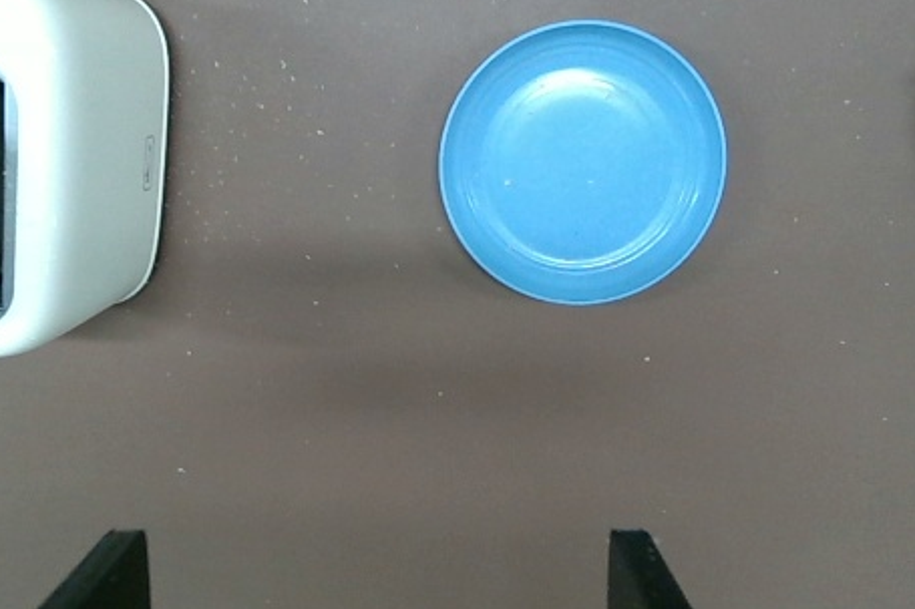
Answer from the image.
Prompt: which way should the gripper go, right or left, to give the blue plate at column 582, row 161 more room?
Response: left

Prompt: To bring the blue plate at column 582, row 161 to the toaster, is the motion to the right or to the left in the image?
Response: left

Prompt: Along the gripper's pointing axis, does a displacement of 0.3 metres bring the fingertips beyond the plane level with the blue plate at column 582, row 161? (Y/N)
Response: N

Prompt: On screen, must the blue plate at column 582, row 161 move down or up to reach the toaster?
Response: up

